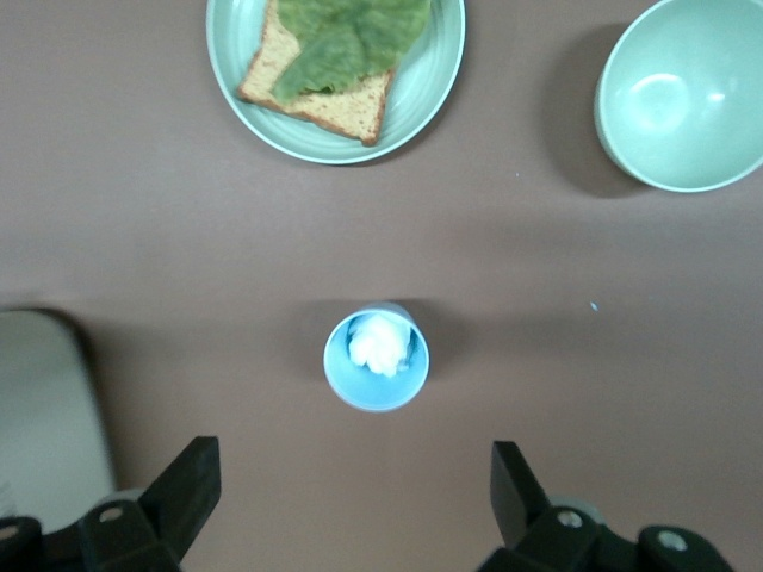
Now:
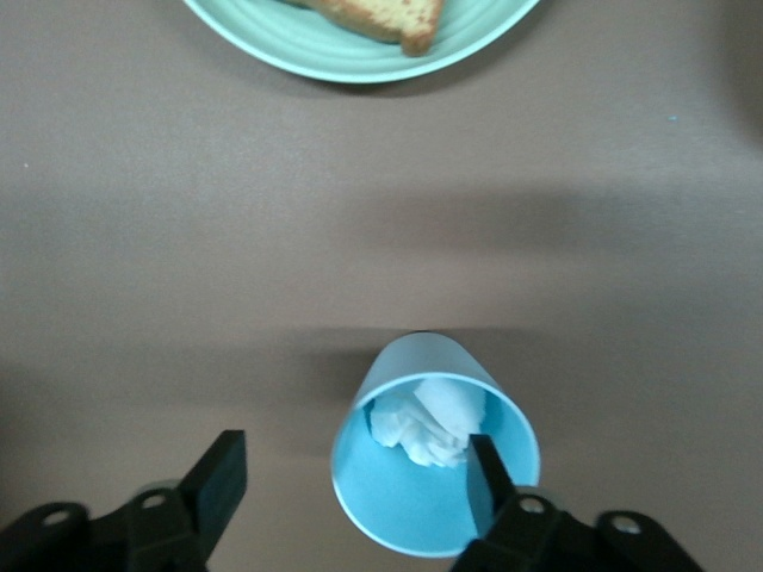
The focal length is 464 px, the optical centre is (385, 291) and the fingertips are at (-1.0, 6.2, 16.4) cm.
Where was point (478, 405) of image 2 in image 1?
[405, 336]
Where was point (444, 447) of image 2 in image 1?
[388, 360]
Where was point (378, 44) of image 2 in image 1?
[349, 140]
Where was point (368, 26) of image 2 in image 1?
[342, 134]
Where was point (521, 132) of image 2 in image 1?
[433, 186]
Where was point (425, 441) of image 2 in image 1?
[378, 358]
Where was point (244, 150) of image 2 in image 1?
[276, 197]
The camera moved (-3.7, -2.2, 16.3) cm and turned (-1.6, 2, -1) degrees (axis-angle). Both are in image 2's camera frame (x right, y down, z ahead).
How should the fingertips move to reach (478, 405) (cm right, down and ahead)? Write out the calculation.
Match in image 1: (405, 336)
Lens distortion: small
Corrected for the turn = (405, 336) rotated by (1.6, -2, 1) degrees = (388, 323)
Shift in x = 388 - 478 = -90 px
Pixels from centre = 388 - 385 = 3 px
Depth = (focal length * move right - pixels from centre * move ahead) / shift = (464 * (-3.7) - 3 * 16.3) / (-90) = (-1716.8 - 48.9) / (-90) = -1765.7 / (-90) = 19.6 cm
Right of the camera = (x - centre x) * depth / focal length = (478 - 385) * 19.6 / 464 = 3.9 cm
Down from the camera = (y - centre y) * depth / focal length = (405 - 291) * 19.6 / 464 = 4.8 cm
Offset = (right, down, depth) - fingertips = (3.9, 4.8, 19.6) - (-1.0, 6.2, 16.4) = (4.9, -1.4, 3.2) cm
Between the fingers? no
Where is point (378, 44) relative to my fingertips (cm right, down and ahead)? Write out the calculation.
Match in image 1: (349, 140)
Lens distortion: small
Corrected for the turn = (349, 140) rotated by (1.6, -2, 1) degrees = (335, 124)
Shift in y = 124 - 44 = 80 px
Pixels from centre = 124 - 291 = -167 px
Depth = (focal length * move down - pixels from centre * move ahead) / shift = (464 * (-2.2) - (-167) * 16.3) / 80 = (-1020.8 - (-2722.1)) / 80 = 1701.3 / 80 = 21.3 cm
Right of the camera = (x - centre x) * depth / focal length = (378 - 385) * 21.3 / 464 = -0.3 cm
Down from the camera = (y - centre y) * depth / focal length = (44 - 291) * 21.3 / 464 = -11.3 cm
Offset = (right, down, depth) - fingertips = (-0.3, -11.3, 21.3) - (-1.0, 6.2, 16.4) = (0.7, -17.5, 4.9) cm
Between the fingers? no
